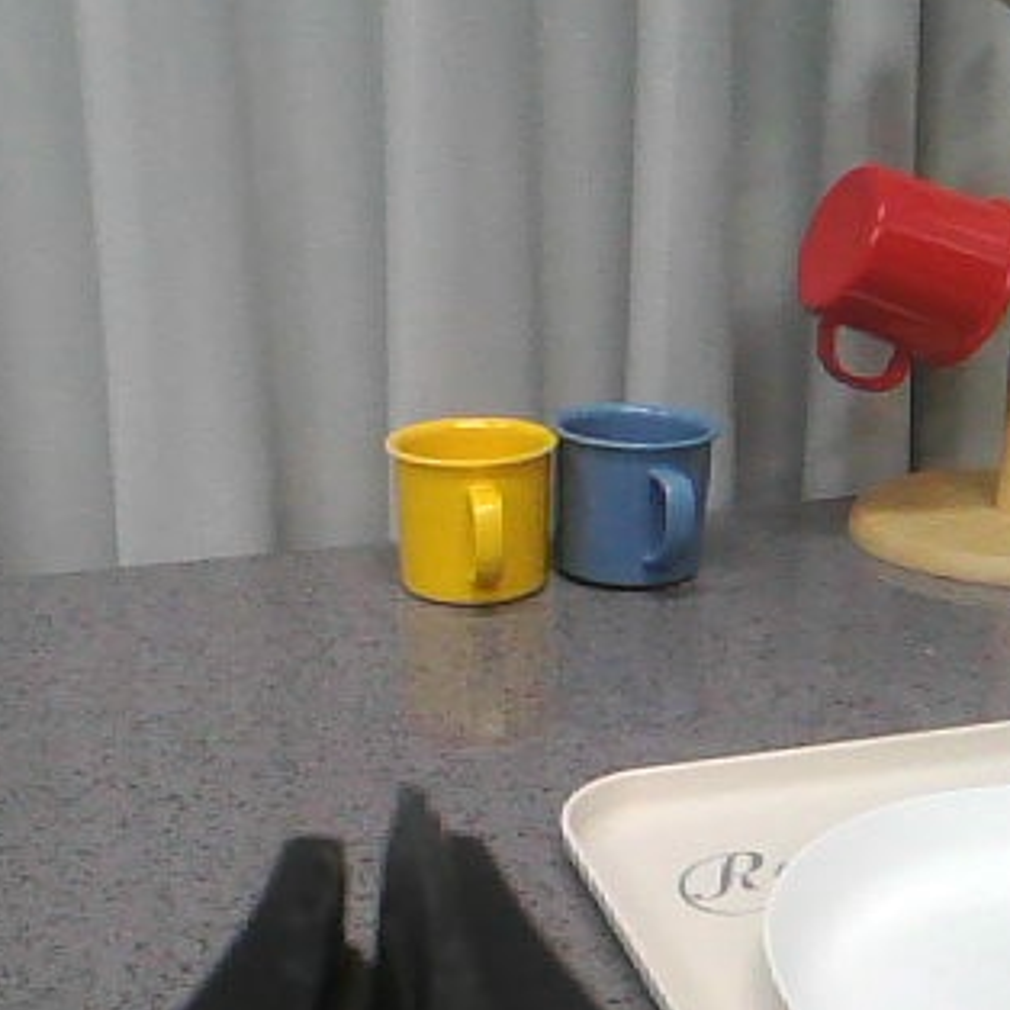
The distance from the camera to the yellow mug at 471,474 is 0.664 metres.
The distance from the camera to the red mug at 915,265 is 0.659 metres.
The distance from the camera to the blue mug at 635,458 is 0.677 metres.
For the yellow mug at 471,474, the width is 0.065 metres.
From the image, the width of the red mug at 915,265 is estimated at 0.089 metres.
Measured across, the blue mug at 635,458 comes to 0.066 metres.
